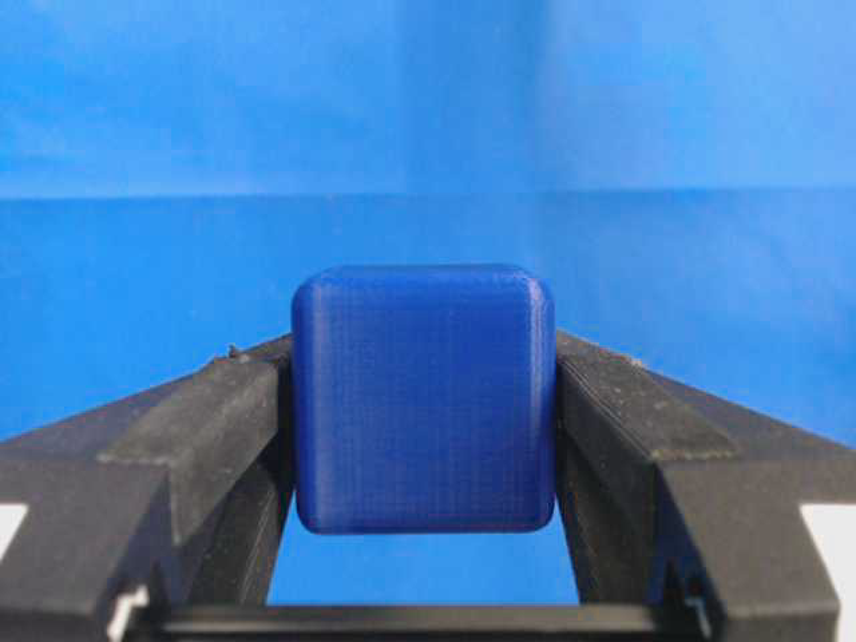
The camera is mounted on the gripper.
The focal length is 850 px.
Query: In this picture, how far from the camera is the block located at column 424, row 397? Tell me briefly.
Result: Somewhere near 5.3 inches.
Query: Does the block located at column 424, row 397 fit in 4 inches of space side to side?
Result: yes
